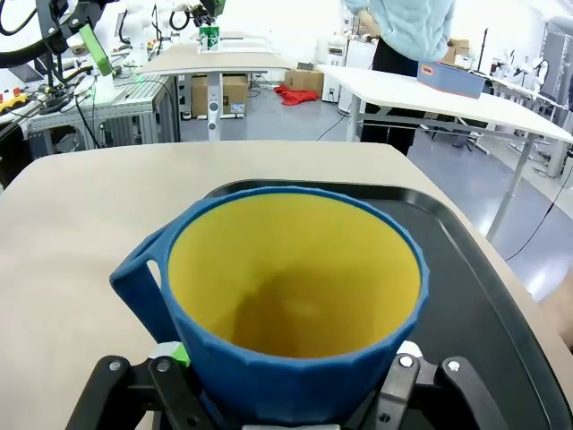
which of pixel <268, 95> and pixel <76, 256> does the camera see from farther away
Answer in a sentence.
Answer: Of the pair pixel <268, 95> and pixel <76, 256>, the one farther out is pixel <268, 95>.
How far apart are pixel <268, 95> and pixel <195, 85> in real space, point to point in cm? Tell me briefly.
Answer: From pixel <268, 95> to pixel <195, 85> it is 141 cm.
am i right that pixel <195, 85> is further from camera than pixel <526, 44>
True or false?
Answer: false
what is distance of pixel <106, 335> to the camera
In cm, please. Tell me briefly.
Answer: The scene depth at pixel <106, 335> is 19 cm.
